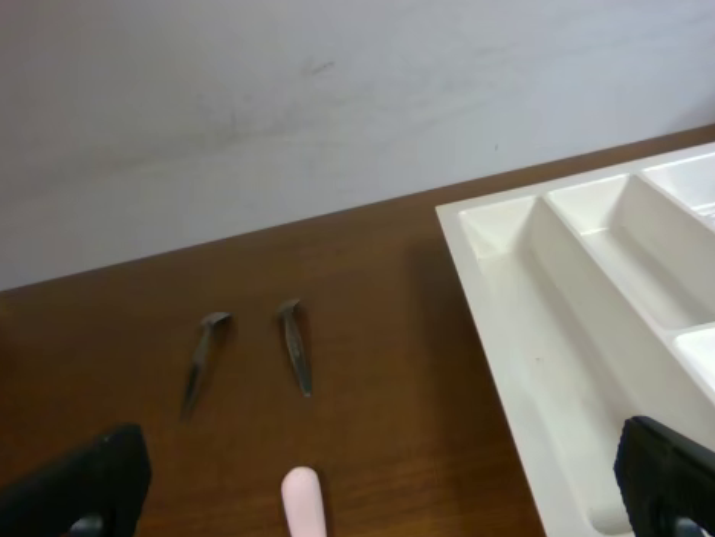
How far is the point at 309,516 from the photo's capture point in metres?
0.270

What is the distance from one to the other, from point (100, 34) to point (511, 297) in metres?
0.500

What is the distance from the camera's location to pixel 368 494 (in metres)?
0.277

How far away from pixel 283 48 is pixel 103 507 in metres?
0.537

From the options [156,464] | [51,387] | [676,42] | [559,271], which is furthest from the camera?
[676,42]

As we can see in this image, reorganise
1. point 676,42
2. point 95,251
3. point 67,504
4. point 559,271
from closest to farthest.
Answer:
point 67,504, point 559,271, point 676,42, point 95,251

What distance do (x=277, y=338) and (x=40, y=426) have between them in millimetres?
199

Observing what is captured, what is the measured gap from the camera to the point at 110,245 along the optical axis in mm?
651

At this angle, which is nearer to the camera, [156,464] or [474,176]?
[156,464]

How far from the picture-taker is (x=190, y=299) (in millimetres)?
528

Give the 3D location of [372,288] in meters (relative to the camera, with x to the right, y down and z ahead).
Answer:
(0.014, 0.018, 0.456)

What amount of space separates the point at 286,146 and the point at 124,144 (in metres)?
0.187

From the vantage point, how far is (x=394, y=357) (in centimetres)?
36.9

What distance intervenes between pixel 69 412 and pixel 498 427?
344 millimetres

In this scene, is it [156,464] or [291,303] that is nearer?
[156,464]

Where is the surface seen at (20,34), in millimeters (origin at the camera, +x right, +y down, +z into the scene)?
(-353, -246, 539)

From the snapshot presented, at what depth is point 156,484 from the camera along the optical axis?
0.325 m

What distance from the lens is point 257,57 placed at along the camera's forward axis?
21.49 inches

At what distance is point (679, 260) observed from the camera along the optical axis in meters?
0.340

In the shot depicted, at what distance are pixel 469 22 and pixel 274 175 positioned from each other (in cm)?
28.1

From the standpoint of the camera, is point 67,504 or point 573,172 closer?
point 67,504

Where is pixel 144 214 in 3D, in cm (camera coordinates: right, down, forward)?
(-26.4, -6.7, 63.2)

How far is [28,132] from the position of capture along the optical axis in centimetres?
58.6
